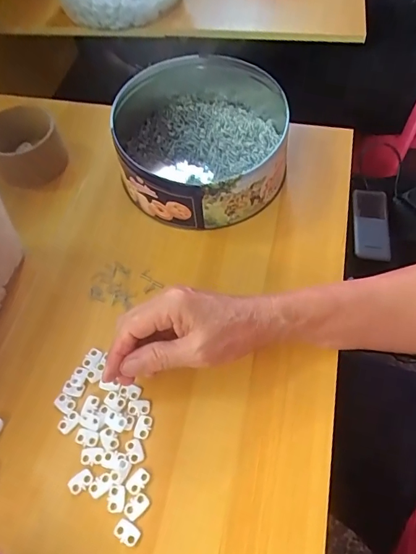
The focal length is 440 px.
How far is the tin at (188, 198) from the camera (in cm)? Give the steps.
Edge pixels: (112, 142), (288, 142)
Physical span ~ 19.6 cm
Span in pixels = 288 - 112 = 176 px
Depth = focal length * physical span / span in pixels = 440 * 19.6 / 176 = 49.0 cm
